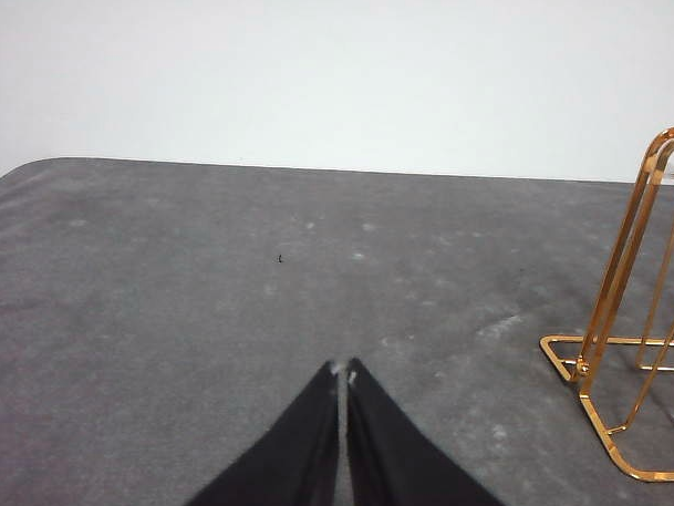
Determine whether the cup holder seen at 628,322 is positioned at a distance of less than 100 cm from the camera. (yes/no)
Yes

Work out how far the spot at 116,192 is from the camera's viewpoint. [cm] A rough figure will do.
Approx. 60 cm

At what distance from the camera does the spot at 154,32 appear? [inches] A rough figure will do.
Approx. 25 in

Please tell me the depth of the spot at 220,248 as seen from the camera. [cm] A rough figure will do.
Approx. 49 cm

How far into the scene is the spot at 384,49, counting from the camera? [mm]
Approx. 659 mm

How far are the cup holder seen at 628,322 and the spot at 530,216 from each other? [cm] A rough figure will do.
Approx. 22 cm

